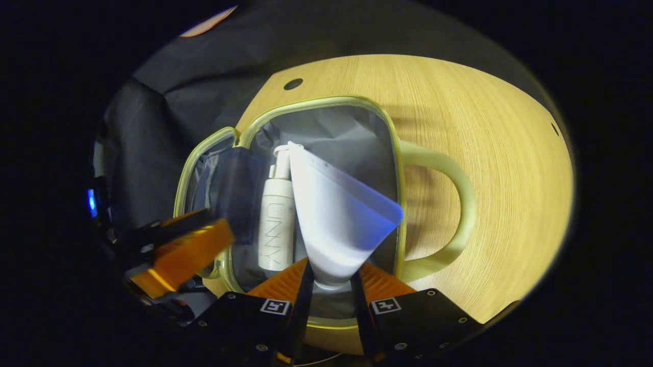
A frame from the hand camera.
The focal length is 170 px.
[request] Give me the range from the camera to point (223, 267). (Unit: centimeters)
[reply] 16.4
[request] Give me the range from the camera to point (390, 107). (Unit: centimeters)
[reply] 21.5
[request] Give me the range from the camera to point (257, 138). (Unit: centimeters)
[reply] 21.5
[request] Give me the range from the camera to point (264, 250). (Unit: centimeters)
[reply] 17.1
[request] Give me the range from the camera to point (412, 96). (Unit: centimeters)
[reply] 20.4
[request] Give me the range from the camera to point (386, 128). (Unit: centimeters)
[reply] 15.3
